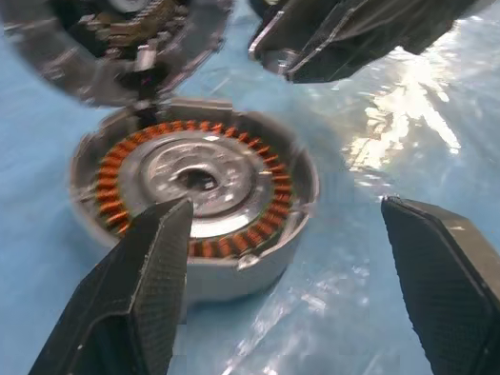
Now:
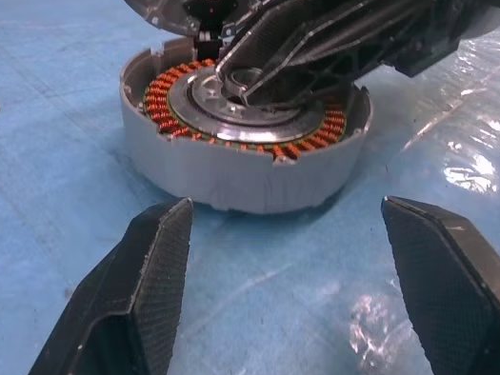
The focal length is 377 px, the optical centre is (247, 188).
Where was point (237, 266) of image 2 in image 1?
[213, 352]
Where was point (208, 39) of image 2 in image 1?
[146, 106]
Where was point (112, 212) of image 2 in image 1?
hidden
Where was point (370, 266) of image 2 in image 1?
[328, 326]
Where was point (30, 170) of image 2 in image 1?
out of view
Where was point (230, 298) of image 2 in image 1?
out of view
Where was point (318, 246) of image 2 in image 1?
[282, 314]
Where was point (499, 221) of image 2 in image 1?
hidden
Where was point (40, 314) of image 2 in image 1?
out of view
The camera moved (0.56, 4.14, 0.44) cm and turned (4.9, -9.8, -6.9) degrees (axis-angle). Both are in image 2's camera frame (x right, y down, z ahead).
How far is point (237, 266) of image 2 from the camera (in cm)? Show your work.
Match in image 1: (213, 352)
Lens distortion: small
Without the rotation = (213, 352) rotated by (-4.9, 9.8, 6.9) degrees = (255, 389)
Parallax in y = 389 - 266 = 123 px
Pixels from centre = 389 - 188 = 201 px
Depth = (focal length · move down - pixels from centre · move ahead) / parallax = (377 · 4.14 - 201 · 0.44) / 123 = (1560.78 - 88.44) / 123 = 1472.34 / 123 = 12.0 cm
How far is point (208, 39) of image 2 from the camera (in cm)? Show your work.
Match in image 1: (146, 106)
Lens distortion: small
Without the rotation = (146, 106) rotated by (-4.9, 9.8, 6.9) degrees = (222, 134)
Parallax in y = 134 - 39 = 95 px
Pixels from centre = 134 - 188 = -54 px
Depth = (focal length · move down - pixels from centre · move ahead) / parallax = (377 · 4.14 - (-54) · 0.44) / 95 = (1560.78 - (-23.76)) / 95 = 1584.54 / 95 = 16.7 cm
